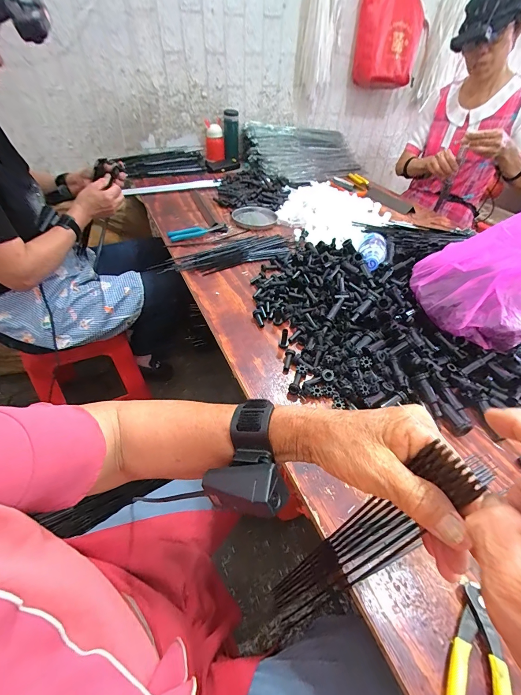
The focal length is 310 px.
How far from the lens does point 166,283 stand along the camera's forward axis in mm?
850

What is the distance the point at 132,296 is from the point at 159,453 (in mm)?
668

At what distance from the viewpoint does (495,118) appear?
1044 millimetres

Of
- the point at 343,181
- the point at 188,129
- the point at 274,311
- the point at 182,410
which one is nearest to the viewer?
the point at 182,410

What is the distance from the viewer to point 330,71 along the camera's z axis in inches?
48.81

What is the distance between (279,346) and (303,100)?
1283mm

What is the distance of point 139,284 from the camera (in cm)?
87.2

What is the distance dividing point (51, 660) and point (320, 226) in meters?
0.922

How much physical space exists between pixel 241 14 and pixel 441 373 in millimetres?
1328

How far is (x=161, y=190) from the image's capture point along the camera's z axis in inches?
41.58

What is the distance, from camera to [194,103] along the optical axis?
1200 millimetres

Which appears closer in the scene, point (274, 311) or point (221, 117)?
point (274, 311)

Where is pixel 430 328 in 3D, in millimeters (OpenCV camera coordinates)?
(305, -34, 556)

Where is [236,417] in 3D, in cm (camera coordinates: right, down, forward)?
(-2.2, 6.1, 27.3)

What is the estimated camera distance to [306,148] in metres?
1.256

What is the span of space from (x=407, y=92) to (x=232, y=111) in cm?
87.0

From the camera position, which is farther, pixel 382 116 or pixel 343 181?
pixel 382 116

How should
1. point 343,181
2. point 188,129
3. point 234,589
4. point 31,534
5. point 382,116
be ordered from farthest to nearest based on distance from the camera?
point 382,116 > point 188,129 > point 343,181 > point 234,589 > point 31,534

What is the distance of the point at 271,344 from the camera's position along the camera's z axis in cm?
55.7

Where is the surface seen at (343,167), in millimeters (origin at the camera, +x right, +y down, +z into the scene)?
(332, -720, 1241)

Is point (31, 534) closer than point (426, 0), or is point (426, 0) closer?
point (31, 534)

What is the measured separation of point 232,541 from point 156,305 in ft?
2.463

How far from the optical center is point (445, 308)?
53.4 centimetres
